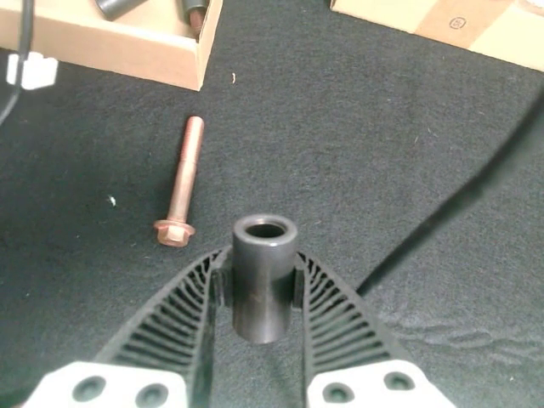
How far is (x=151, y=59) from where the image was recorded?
20.6 cm

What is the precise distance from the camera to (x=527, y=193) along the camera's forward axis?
240 millimetres

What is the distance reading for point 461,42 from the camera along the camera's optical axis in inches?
10.24

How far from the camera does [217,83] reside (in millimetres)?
228

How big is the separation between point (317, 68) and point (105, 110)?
0.419ft

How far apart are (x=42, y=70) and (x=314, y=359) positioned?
221 millimetres

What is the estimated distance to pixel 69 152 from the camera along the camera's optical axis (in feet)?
0.69

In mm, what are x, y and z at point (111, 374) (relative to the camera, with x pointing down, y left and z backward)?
(34, 30, -75)

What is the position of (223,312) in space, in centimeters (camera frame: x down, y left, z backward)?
(5.9, 2.3, -20.0)

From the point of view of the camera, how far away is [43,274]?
194 mm

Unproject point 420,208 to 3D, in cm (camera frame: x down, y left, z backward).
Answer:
(0.6, -8.9, -22.7)

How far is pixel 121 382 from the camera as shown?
7.3cm

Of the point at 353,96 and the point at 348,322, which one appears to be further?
the point at 353,96

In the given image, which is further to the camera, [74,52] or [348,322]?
[74,52]

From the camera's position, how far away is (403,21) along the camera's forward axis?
0.25 m

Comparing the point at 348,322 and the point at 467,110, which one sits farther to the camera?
the point at 467,110

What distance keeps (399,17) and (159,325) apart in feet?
0.80

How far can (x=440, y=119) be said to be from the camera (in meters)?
0.24

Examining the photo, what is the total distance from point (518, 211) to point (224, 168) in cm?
17.9

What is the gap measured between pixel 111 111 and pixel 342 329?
0.599ft

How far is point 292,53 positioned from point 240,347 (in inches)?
6.85
